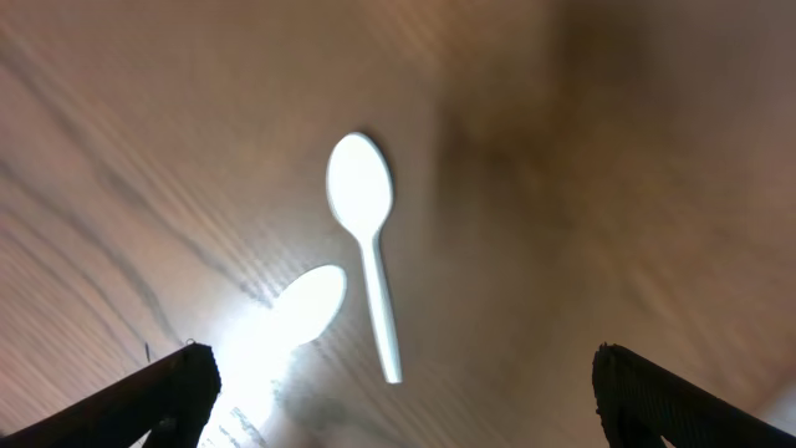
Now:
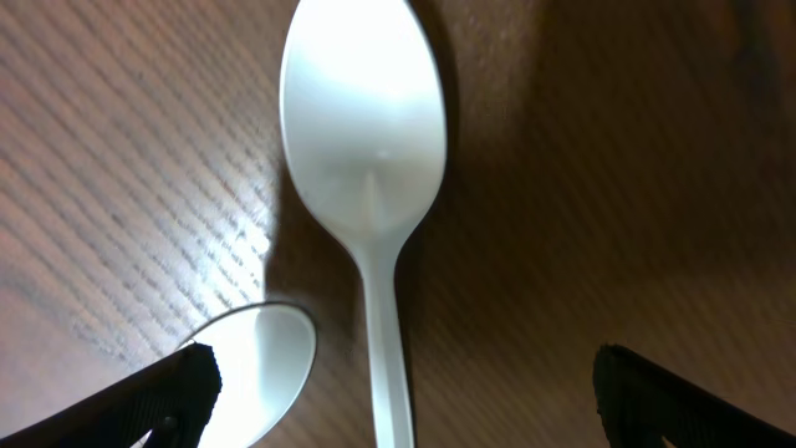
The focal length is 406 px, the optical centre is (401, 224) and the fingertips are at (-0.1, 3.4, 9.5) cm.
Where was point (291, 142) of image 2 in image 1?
[330, 194]
